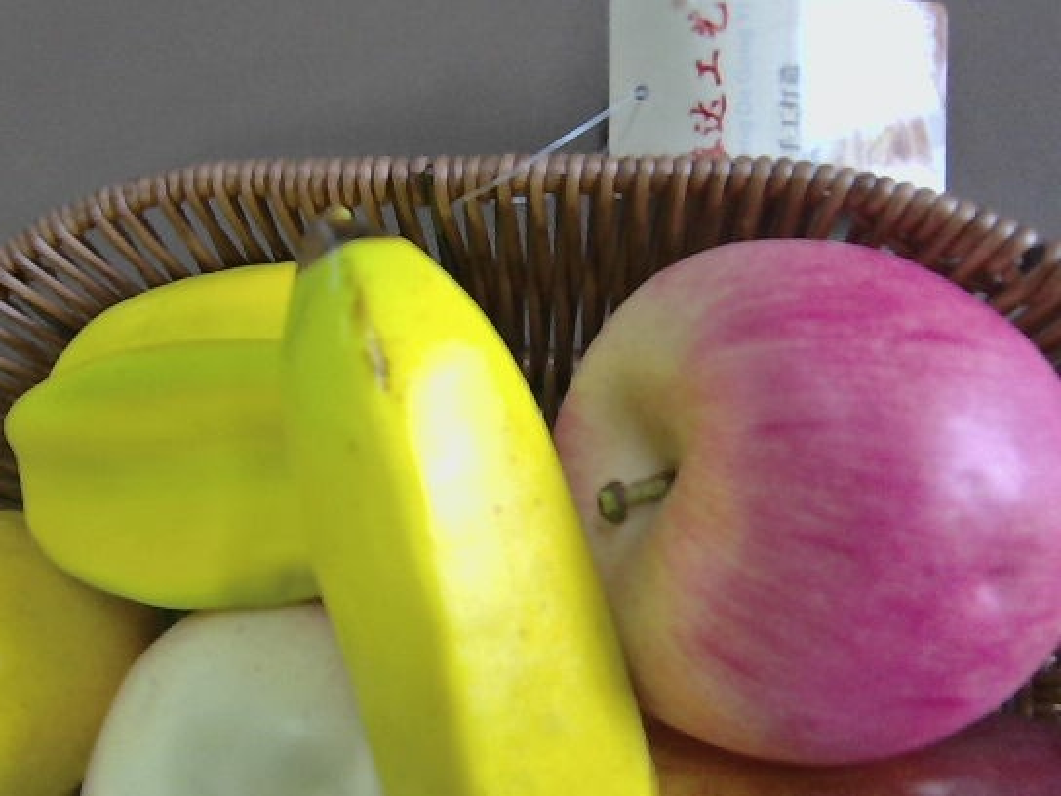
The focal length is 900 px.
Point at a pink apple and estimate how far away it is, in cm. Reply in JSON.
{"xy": [833, 592], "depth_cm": 11.6}
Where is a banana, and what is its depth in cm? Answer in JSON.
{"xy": [465, 601], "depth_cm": 12.0}
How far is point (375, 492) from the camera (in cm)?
12.1
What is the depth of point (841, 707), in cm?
12.0
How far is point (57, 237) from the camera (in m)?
0.198
